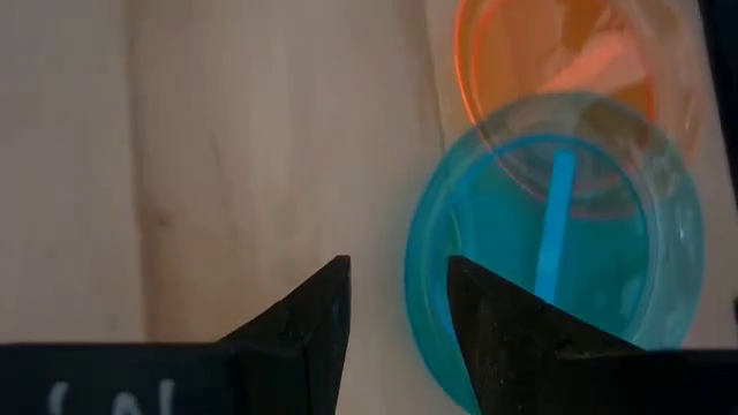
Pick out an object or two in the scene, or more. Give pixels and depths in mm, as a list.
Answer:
- blue utensil (557, 225): 195 mm

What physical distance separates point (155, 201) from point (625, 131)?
0.254 m

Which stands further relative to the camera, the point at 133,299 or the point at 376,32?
the point at 376,32

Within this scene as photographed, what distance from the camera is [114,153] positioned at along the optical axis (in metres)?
0.152

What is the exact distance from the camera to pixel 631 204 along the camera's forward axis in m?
0.213

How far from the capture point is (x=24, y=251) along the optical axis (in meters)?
0.140

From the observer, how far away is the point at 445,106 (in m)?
0.196

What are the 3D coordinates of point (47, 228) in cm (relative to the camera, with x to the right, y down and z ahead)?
(-12.5, 0.6, 14.3)

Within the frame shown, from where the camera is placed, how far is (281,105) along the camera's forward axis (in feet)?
0.567

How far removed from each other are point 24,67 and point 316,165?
12.0 centimetres

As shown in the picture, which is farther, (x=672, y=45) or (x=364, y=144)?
(x=672, y=45)

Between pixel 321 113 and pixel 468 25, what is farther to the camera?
pixel 468 25

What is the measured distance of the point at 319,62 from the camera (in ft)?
0.590

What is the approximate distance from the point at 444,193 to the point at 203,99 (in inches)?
4.70

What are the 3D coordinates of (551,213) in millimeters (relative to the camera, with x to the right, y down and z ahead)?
(94, 1, 195)

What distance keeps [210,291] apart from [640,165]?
0.800ft

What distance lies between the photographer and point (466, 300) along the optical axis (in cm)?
9.0

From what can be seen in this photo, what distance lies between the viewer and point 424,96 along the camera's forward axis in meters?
0.193
